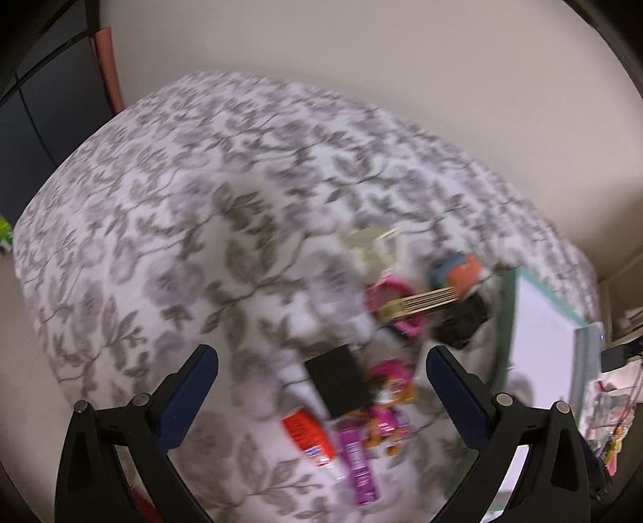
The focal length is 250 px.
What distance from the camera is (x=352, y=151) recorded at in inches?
13.25

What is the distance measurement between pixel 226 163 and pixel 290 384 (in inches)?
11.49

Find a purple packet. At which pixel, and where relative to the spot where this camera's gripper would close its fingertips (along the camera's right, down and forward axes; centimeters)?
(358, 463), offset (3.1, 11.9, 2.9)

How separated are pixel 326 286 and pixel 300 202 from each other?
10.9 cm

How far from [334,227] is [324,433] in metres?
0.205

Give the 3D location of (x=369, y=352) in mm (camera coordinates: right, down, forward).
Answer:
(44, 69, 214)

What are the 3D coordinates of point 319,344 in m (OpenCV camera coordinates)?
(-0.001, 0.060, 0.213)

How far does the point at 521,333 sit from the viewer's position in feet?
0.763

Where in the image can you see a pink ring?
(416, 326)

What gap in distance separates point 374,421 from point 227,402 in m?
0.122

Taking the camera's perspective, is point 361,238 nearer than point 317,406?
No

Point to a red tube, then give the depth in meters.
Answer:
[308, 437], 0.159 meters

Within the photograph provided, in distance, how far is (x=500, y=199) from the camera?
0.342 meters

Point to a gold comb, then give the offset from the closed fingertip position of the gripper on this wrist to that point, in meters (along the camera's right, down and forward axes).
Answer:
(420, 304), offset (0.086, -0.011, 0.068)

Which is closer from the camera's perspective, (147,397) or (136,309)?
(147,397)

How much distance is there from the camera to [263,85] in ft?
1.438

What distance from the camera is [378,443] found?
158 mm

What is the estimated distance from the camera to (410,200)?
11.93 inches

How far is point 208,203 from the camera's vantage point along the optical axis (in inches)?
10.54

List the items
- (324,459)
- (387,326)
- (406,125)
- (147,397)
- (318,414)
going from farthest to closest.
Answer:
(406,125)
(387,326)
(318,414)
(324,459)
(147,397)

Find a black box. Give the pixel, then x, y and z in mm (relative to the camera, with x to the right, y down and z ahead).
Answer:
(338, 380), at (13, 76, 170)

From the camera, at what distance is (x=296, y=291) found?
0.233 meters
